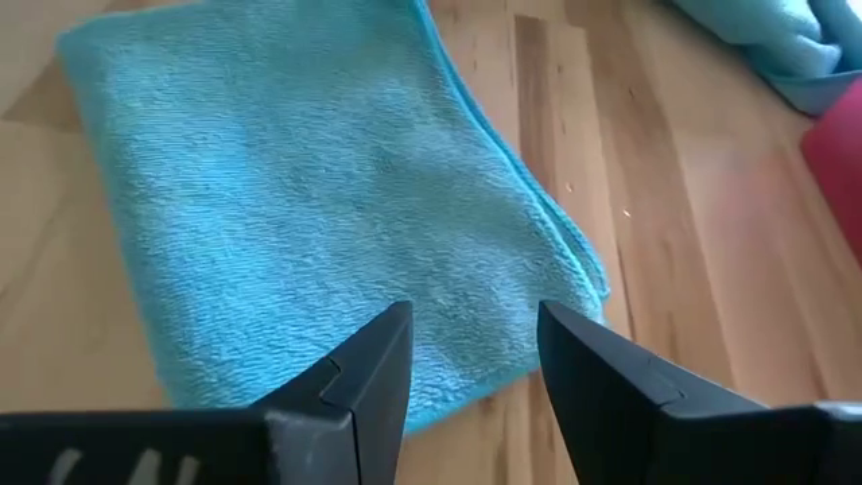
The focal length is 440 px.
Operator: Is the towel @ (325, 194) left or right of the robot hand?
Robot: left
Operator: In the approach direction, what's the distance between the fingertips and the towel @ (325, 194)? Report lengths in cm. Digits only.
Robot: 8
